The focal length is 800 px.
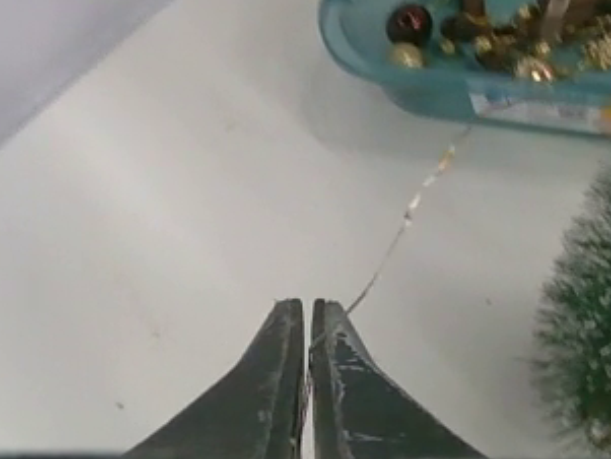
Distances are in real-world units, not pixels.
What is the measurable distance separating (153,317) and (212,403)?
0.506 metres

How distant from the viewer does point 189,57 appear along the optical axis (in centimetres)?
71.9

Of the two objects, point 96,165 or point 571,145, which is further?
point 96,165

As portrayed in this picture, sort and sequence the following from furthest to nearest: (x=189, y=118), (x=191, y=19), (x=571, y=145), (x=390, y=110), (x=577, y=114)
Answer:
(x=191, y=19) → (x=189, y=118) → (x=390, y=110) → (x=571, y=145) → (x=577, y=114)

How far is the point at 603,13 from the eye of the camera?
1.896ft

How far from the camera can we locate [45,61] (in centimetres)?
74.7

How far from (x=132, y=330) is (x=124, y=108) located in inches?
8.71

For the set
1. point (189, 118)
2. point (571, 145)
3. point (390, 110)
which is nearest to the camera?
point (571, 145)

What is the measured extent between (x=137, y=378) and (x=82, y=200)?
0.594 feet

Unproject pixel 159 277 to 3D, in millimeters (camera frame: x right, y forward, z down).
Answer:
(-111, 606, 36)

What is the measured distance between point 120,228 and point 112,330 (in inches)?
3.53

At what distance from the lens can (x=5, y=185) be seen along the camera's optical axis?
0.710 m

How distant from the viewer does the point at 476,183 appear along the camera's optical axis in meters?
0.559

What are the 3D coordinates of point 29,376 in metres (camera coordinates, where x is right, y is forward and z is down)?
(-0.208, 0.598, 0.110)

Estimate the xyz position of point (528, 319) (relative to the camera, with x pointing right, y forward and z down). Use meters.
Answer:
(0.141, 0.499, 0.057)

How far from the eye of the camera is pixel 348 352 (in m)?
0.113

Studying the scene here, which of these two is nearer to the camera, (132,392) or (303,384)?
(303,384)

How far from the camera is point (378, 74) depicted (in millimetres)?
531

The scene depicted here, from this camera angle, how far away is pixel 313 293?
1.824ft

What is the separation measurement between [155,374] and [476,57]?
33.2cm

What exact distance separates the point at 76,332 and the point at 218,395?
1.758 feet

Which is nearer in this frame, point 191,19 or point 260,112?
point 260,112

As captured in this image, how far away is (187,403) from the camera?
54.6 cm
